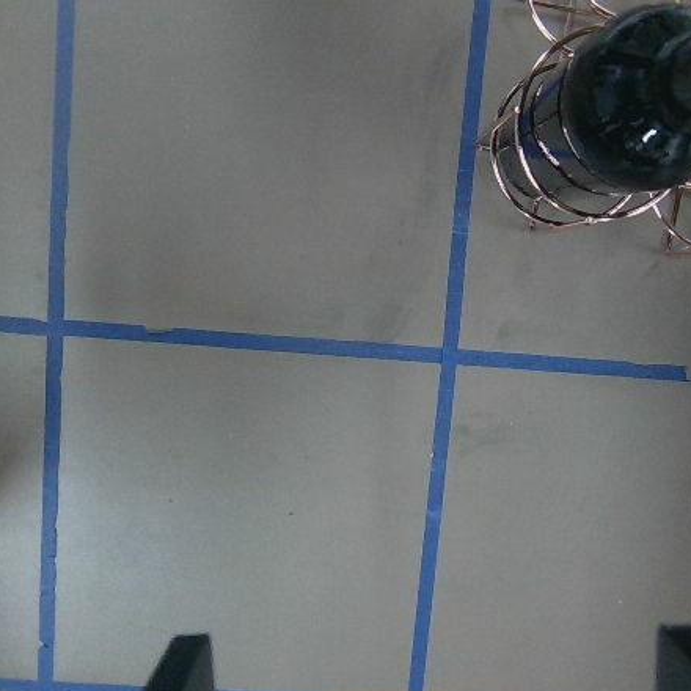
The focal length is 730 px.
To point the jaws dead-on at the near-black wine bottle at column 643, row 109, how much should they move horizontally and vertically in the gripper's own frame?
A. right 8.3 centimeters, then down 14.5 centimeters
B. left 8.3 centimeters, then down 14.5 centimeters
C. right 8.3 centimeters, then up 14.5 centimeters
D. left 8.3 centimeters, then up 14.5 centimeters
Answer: C
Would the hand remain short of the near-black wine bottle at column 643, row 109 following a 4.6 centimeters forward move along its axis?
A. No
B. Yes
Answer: B
